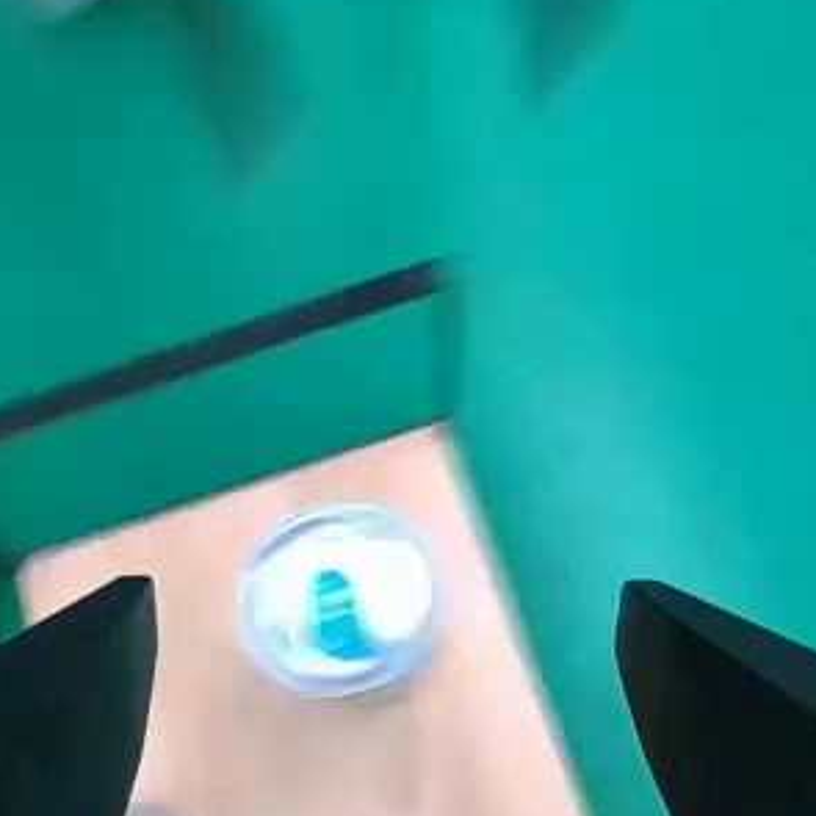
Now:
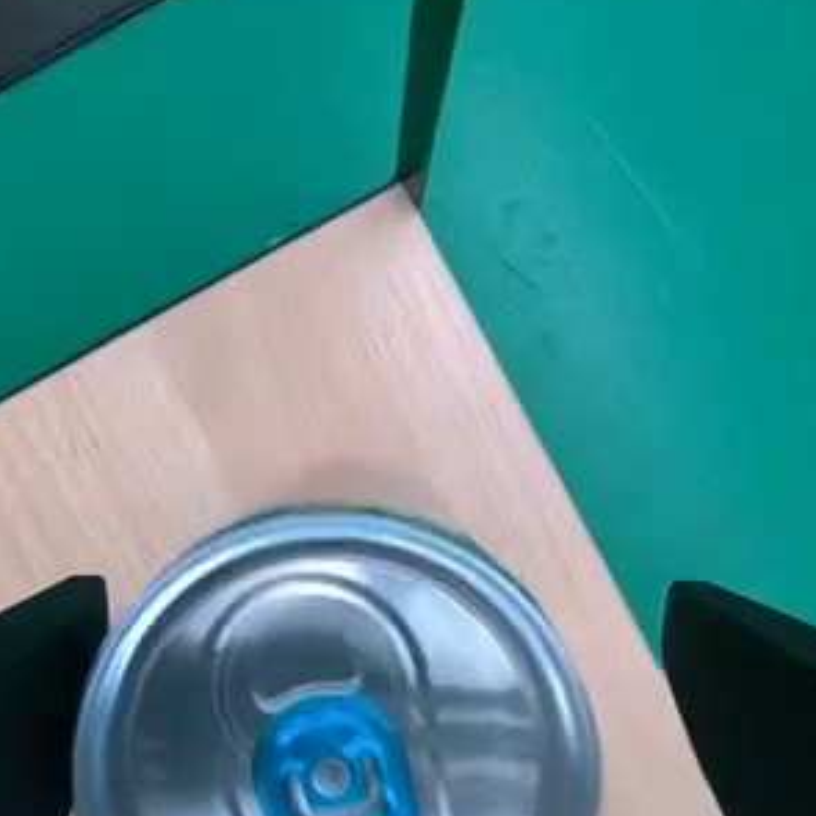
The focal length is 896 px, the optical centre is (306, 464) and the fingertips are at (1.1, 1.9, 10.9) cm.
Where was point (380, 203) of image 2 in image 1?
[430, 430]
